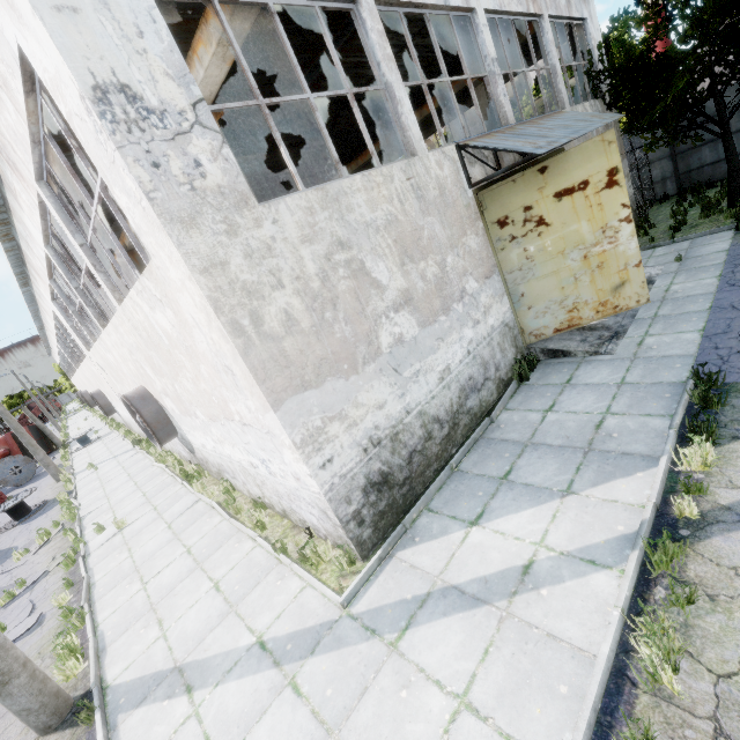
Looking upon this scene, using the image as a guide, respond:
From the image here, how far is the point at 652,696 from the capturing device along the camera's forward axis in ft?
10.3

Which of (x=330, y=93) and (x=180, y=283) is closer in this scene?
(x=180, y=283)

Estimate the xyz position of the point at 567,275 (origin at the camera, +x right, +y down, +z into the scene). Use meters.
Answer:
(4.60, -2.20, 8.64)

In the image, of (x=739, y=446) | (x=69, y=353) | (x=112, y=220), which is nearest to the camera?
(x=739, y=446)

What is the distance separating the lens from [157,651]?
6086mm

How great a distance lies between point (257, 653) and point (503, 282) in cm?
856

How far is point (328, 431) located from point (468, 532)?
2571 mm

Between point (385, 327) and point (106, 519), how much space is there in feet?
40.6

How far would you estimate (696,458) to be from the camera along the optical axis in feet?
15.7

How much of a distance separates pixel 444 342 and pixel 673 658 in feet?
17.4

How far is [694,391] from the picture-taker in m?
5.80

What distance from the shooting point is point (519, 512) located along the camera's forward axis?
17.8ft

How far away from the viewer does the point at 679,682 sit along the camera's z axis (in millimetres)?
3160

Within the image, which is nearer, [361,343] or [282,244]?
[282,244]

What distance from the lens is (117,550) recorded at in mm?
10016

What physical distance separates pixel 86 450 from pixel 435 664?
30.7m

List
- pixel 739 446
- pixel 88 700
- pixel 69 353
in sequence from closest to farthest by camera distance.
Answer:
pixel 739 446, pixel 88 700, pixel 69 353

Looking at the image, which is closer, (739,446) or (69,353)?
(739,446)

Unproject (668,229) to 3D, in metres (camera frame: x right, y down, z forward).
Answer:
(11.30, -5.31, 13.98)

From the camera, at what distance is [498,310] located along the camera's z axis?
28.6 ft

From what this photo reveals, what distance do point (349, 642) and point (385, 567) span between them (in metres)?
1.10

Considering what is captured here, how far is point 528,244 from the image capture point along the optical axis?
27.9 ft

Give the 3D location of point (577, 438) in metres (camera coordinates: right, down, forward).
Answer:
(3.52, 1.17, 6.28)
